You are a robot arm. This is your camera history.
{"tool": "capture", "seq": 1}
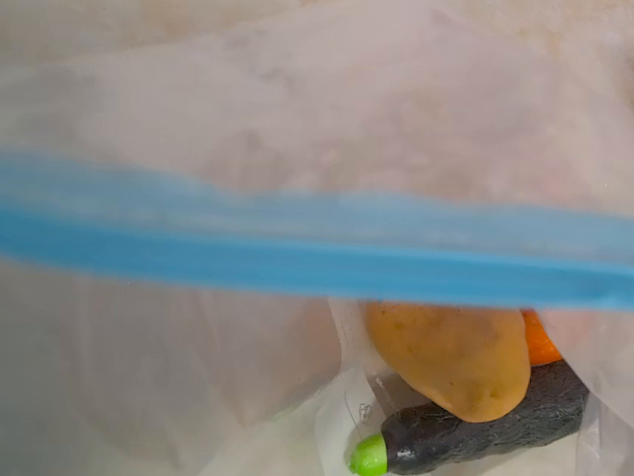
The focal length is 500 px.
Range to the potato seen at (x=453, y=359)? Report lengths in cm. about 20.5 centimetres
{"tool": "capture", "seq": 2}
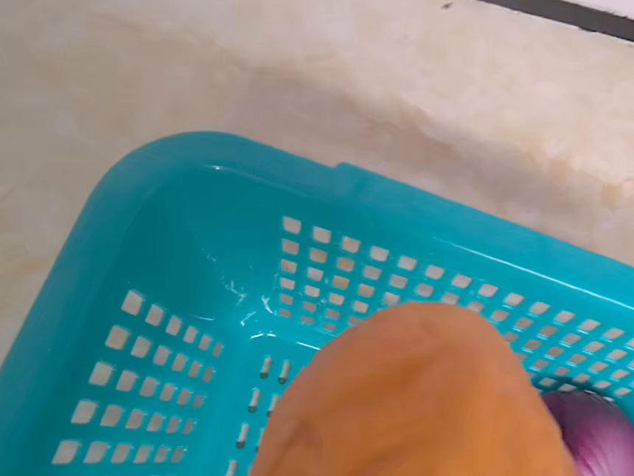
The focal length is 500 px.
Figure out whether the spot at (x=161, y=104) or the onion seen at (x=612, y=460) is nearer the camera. the onion seen at (x=612, y=460)
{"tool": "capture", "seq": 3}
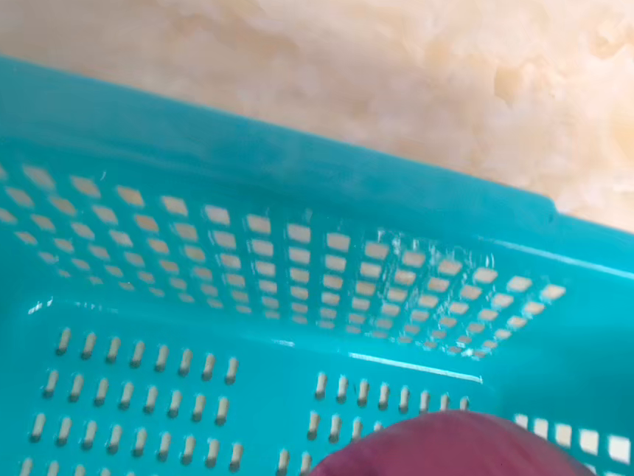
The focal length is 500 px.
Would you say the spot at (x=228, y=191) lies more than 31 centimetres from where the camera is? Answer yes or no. no
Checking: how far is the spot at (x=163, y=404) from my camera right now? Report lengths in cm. about 20.9 centimetres
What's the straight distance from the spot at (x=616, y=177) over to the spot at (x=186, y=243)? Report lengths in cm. about 20.6 centimetres
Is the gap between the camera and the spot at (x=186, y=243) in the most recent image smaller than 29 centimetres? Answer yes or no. yes
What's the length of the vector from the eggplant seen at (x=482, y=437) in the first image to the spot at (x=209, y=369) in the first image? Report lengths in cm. about 13.1 centimetres
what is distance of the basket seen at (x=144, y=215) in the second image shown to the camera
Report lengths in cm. about 16.4 centimetres
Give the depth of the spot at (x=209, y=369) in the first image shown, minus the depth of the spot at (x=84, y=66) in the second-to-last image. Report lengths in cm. -5.9 centimetres
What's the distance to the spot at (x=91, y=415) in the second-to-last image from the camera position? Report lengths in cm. about 16.7 centimetres
